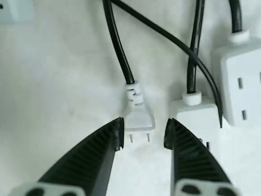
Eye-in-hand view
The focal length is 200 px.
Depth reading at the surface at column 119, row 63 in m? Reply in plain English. That's 0.126 m.
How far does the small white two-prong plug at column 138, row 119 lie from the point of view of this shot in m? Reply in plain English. It's 0.145 m away.
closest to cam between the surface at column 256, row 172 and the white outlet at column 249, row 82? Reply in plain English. The white outlet at column 249, row 82 is closest.
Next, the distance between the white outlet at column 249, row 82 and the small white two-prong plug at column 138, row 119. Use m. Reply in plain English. The distance is about 0.072 m.
